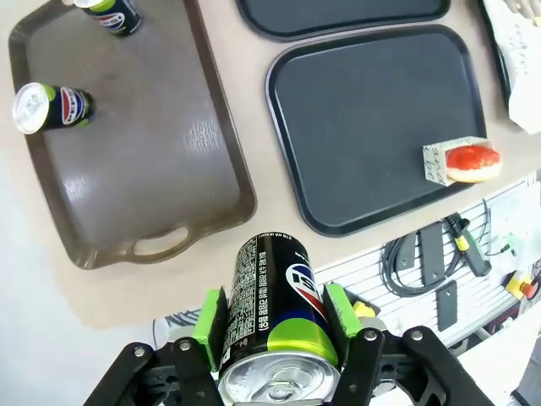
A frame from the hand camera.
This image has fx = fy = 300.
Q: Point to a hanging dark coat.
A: hanging dark coat not visible
Q: Range to the spot at pixel x=89, y=148? (Unit: inches)
A: 13.8
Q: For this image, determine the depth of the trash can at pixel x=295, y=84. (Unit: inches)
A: not found
Q: Estimate the distance from the camera to the spot at pixel x=150, y=243. (Unit: inches)
A: 15.8
Q: Can you see the can? True or false?
A: true
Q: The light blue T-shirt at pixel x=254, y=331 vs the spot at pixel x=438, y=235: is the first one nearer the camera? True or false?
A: not visible
